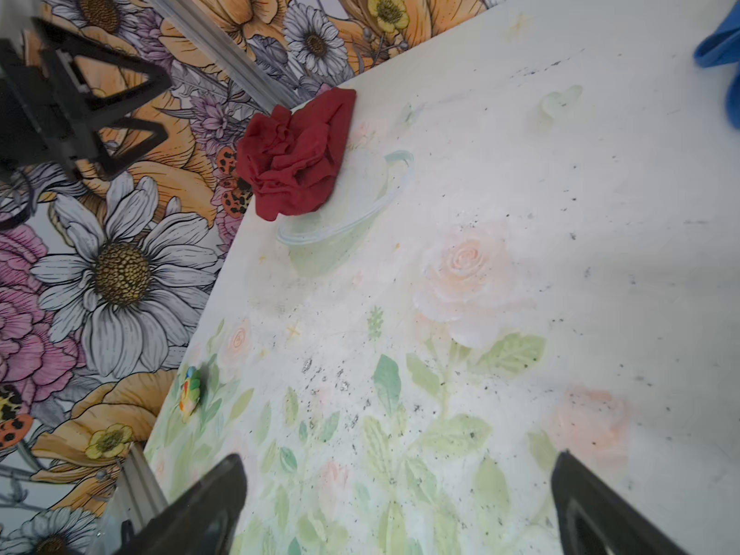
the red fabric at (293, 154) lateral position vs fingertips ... 14.5 centimetres to the left
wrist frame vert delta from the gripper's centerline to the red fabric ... 5.2 centimetres up
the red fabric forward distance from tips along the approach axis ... 41.9 centimetres
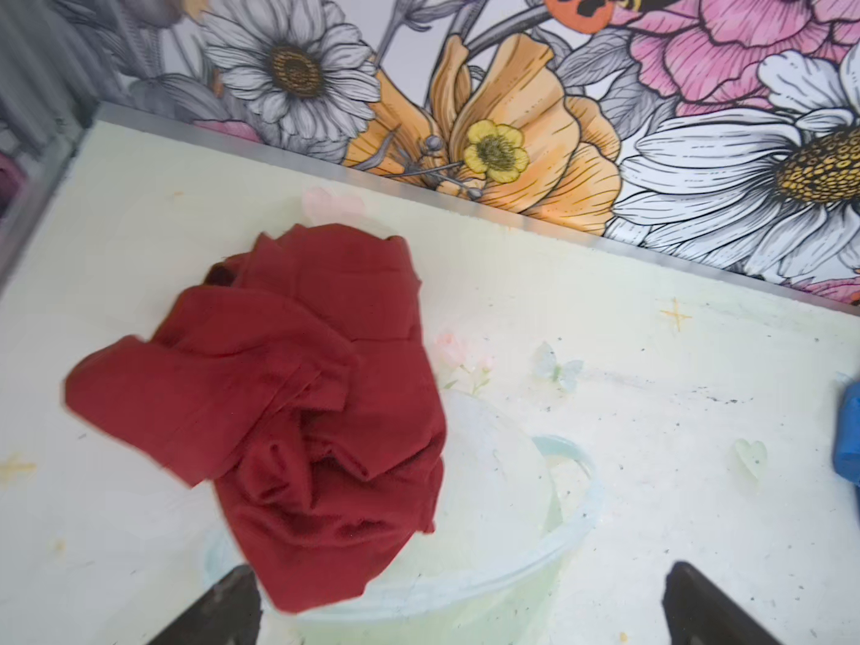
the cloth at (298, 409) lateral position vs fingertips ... 8.7 centimetres to the left
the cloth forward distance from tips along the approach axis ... 12.7 centimetres
